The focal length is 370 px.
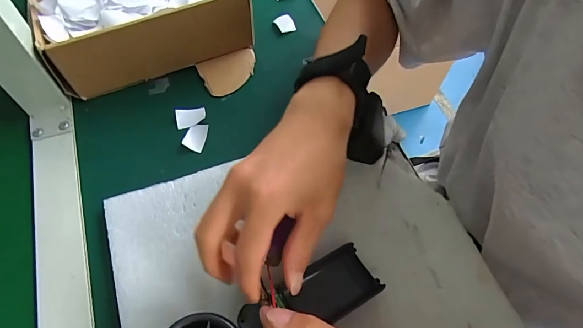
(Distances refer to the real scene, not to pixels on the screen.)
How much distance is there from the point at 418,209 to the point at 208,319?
19.5 cm

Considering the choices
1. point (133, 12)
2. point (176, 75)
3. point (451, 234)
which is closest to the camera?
point (451, 234)

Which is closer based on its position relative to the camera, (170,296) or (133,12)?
(170,296)

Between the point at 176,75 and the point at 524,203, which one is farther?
the point at 176,75

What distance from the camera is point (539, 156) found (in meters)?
0.235

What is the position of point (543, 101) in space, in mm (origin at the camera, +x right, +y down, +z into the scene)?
(150, -37, 228)

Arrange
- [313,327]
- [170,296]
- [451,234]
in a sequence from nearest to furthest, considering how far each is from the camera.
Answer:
[313,327], [170,296], [451,234]

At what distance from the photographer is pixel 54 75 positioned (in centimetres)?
33.5

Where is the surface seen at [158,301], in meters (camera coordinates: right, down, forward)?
(-0.103, 0.106, 0.273)

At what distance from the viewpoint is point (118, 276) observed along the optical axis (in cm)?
27.9

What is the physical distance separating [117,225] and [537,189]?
1.020ft

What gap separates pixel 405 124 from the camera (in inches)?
52.25

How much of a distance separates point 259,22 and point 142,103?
0.173 metres

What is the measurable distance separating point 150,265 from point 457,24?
31.7 cm

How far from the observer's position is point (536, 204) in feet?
0.807

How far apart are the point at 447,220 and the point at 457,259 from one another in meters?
0.033

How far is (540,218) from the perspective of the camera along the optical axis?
9.69 inches

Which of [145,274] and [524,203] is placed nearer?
[524,203]

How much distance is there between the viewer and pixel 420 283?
291mm

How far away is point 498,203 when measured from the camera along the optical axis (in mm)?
268

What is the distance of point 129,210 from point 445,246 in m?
0.265

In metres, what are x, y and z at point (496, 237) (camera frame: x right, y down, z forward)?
(0.155, 0.056, 0.285)

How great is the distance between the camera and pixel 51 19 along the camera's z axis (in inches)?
13.03
